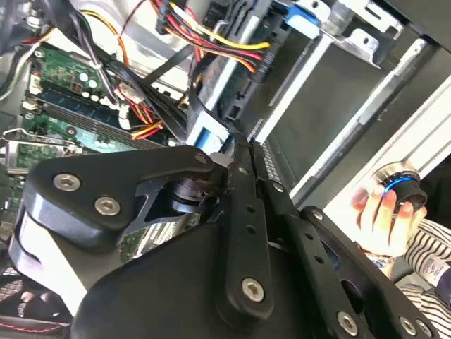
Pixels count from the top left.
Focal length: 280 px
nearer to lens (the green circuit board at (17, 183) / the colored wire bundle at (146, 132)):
the colored wire bundle
